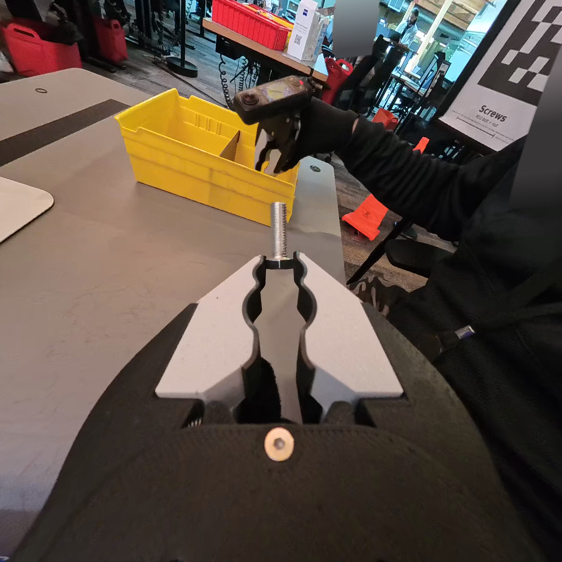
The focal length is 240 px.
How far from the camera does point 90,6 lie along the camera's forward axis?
7.162ft

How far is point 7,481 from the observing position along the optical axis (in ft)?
0.58

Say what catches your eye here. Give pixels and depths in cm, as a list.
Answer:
- silver bolt (279, 228): 13.4 cm
- bin (182, 158): 37.3 cm
- orange cone (365, 216): 185.6 cm

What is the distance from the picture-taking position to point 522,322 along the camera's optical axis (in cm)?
20.0

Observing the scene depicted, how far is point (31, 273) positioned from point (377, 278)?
0.53m

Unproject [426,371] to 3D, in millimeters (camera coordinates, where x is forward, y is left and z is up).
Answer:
(68, -42, -26)

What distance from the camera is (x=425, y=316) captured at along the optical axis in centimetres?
29.1

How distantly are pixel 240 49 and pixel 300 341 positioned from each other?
1.99 m

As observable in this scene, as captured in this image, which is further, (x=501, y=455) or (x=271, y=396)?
(x=271, y=396)

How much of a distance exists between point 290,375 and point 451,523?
0.872 ft

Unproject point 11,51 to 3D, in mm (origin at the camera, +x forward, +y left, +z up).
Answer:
(1688, 1931, 1646)

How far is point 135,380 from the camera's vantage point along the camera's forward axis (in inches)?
2.59

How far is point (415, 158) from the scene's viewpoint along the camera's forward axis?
16.40 inches

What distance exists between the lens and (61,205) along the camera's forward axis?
34.3 centimetres

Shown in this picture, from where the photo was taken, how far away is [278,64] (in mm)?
1429

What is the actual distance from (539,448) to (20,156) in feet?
2.35

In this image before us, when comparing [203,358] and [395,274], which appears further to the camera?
[395,274]

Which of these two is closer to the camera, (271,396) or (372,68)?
(271,396)
